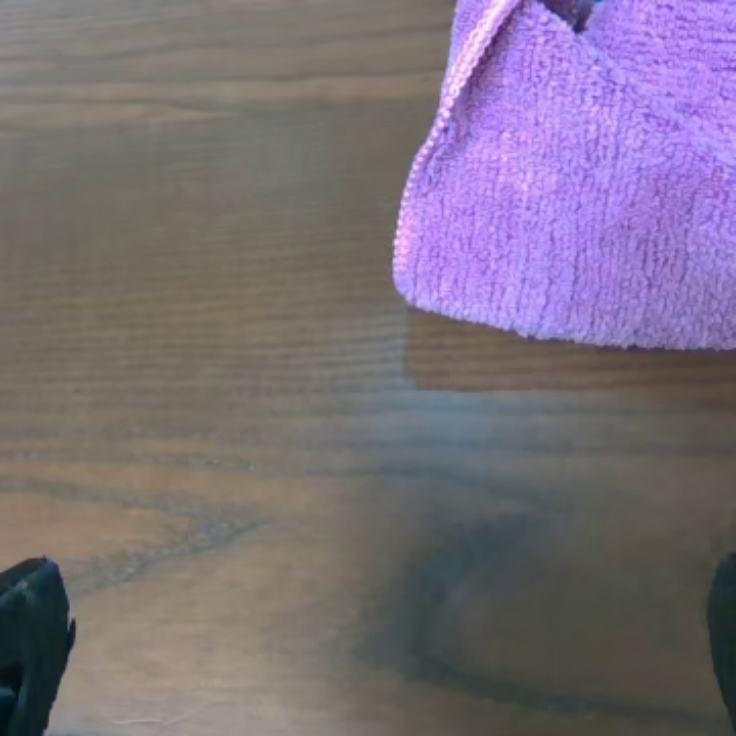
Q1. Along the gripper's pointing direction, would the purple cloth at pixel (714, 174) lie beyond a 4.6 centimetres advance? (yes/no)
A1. Yes

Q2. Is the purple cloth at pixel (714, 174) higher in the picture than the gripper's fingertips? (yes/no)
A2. Yes

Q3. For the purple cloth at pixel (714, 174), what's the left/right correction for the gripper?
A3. 88 millimetres to the right

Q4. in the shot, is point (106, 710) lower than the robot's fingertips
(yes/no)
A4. Yes

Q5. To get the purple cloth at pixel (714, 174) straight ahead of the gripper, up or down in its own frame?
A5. Up

